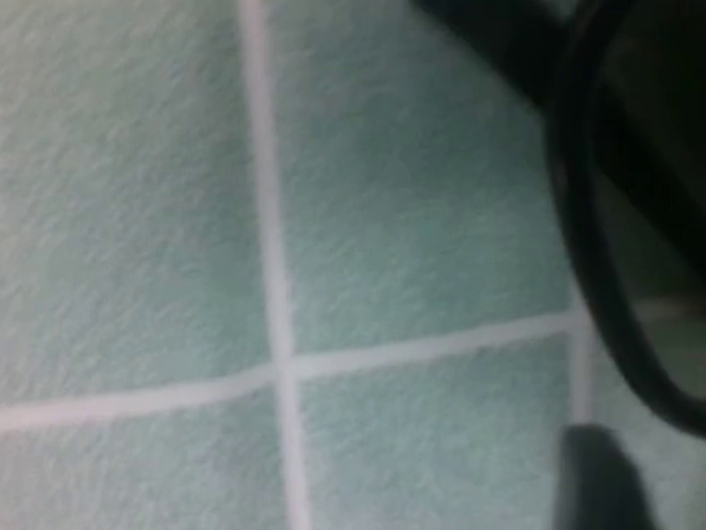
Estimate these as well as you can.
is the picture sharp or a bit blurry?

it's a bit blurry, with soft edges on the lines and dark parts.

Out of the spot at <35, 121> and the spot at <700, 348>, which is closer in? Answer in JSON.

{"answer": "spot at <35, 121>"}

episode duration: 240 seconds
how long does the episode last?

the episode lasts 240 seconds.

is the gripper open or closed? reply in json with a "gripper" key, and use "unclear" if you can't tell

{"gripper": "unclear"}

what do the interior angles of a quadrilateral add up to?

they add up to 360 degrees.

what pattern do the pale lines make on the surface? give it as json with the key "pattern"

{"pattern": "grid"}

